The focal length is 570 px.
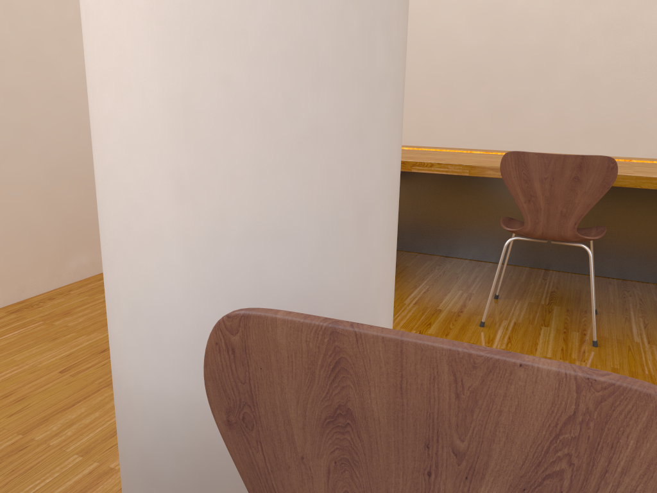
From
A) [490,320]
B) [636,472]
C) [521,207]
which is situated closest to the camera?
[636,472]

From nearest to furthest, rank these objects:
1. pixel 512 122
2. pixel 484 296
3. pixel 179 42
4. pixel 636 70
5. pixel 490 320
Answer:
pixel 179 42, pixel 490 320, pixel 484 296, pixel 636 70, pixel 512 122

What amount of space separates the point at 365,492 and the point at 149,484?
41 cm

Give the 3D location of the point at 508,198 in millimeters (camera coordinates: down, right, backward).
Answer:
(-257, 956, -3022)

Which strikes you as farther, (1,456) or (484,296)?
(484,296)

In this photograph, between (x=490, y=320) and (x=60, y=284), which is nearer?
(x=490, y=320)

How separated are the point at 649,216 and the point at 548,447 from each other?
2764mm

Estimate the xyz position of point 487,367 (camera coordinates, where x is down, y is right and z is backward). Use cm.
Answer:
(9, 12, -42)

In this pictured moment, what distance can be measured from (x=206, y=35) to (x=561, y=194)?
1733 millimetres

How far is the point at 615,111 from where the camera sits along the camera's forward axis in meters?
4.30

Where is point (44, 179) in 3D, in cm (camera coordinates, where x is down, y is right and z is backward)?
(-29, -123, -247)

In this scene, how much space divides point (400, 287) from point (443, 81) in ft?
8.80

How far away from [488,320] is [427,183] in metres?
1.09

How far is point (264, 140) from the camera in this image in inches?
24.1

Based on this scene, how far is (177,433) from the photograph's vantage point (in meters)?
0.71

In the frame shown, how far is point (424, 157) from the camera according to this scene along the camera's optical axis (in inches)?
101

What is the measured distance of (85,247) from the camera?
2715mm

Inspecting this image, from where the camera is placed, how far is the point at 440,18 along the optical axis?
4674 mm

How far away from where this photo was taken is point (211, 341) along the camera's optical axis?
50 cm

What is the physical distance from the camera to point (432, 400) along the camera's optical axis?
0.44 meters

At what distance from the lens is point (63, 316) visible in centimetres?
228

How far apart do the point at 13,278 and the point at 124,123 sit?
6.82 ft

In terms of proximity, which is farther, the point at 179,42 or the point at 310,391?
the point at 179,42
